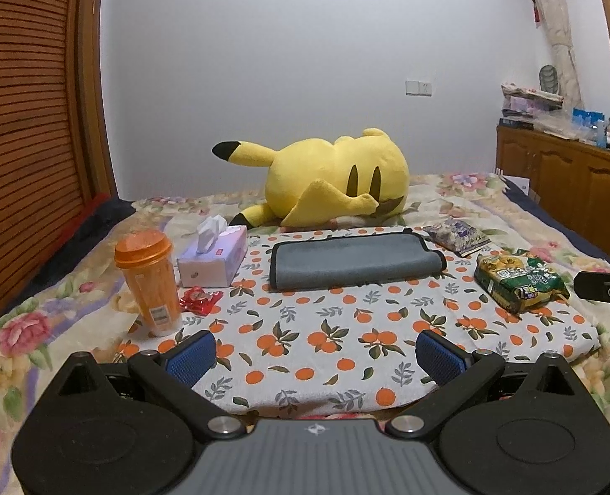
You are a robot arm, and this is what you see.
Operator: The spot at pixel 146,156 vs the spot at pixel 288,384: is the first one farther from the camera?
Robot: yes
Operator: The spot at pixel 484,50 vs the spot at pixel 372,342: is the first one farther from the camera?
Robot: yes
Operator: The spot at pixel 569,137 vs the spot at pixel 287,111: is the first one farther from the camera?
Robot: no
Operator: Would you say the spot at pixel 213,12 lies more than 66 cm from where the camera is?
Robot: yes
